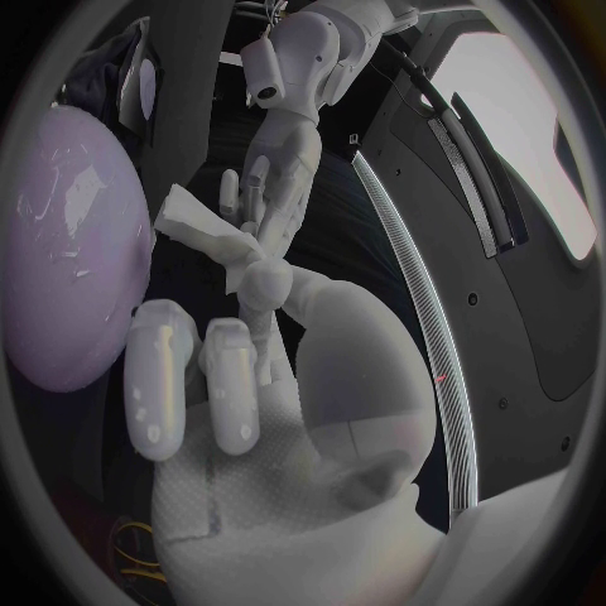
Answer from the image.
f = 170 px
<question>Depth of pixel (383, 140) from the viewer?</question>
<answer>198.7 centimetres.</answer>
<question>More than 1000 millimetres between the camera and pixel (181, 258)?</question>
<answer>No.</answer>
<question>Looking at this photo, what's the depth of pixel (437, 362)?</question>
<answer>107.0 centimetres.</answer>
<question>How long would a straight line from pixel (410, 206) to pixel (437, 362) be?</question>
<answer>140.9 centimetres.</answer>
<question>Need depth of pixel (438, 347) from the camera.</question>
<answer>110.2 centimetres.</answer>
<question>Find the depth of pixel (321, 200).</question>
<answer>141.1 centimetres.</answer>
